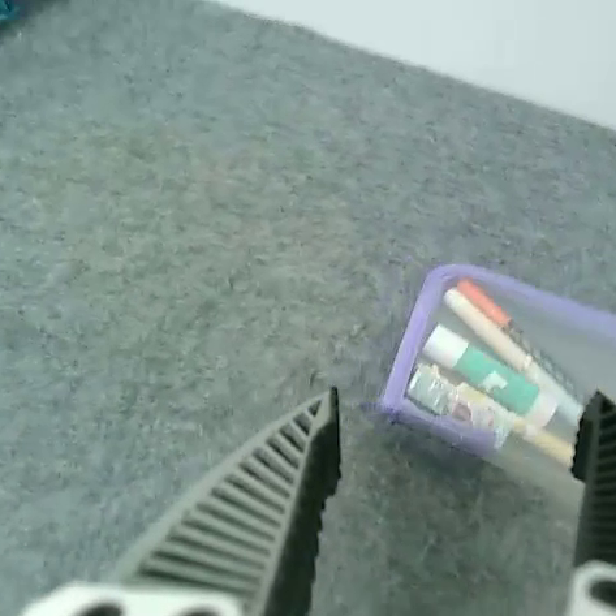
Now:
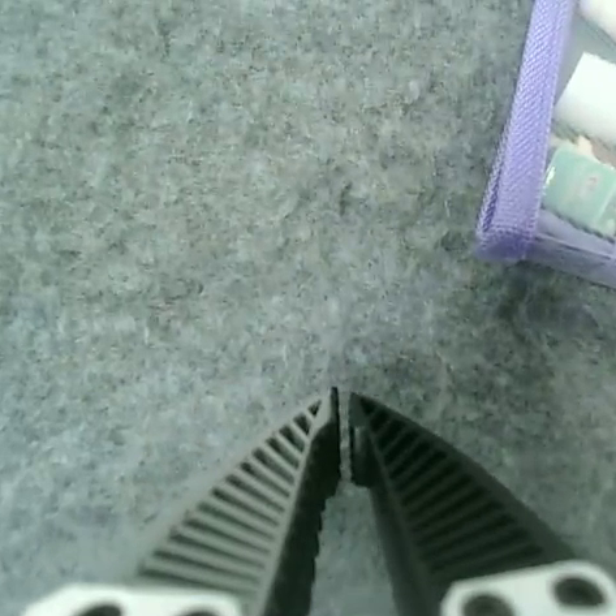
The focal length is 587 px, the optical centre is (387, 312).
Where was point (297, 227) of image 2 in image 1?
[287, 388]
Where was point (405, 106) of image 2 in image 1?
[350, 335]
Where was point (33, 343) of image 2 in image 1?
[140, 430]
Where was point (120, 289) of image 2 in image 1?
[190, 408]
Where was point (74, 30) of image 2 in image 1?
[185, 275]
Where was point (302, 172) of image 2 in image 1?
[292, 361]
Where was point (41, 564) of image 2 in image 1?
[127, 544]
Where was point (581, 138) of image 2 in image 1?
[434, 365]
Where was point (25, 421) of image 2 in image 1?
[130, 469]
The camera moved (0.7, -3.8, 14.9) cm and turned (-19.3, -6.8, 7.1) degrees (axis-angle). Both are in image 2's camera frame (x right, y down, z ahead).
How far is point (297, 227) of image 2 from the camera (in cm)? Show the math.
Same point in image 1: (287, 388)
Lens distortion: small
Without the rotation = (287, 388) rotated by (19.3, 6.8, -7.1) degrees = (355, 196)
Disparity in x = 355 - 297 = 58 px
Pixels from centre = 355 - 387 = -32 px
Depth = (focal length * move right - pixels from centre * move ahead) / disparity = (587 * 0.7 - (-32) * 14.9) / 58 = (410.9 - (-476.8)) / 58 = 887.7 / 58 = 15.3 cm
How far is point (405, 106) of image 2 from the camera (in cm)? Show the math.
Same point in image 1: (350, 335)
Lens distortion: small
Without the rotation = (350, 335) rotated by (19.3, 6.8, -7.1) degrees = (411, 132)
Disparity in y = 132 - 106 = 26 px
Pixels from centre = 132 - 312 = -180 px
Depth = (focal length * move down - pixels from centre * move ahead) / disparity = (587 * (-3.8) - (-180) * 14.9) / 26 = (-2230.6 - (-2682)) / 26 = 451.4 / 26 = 17.4 cm
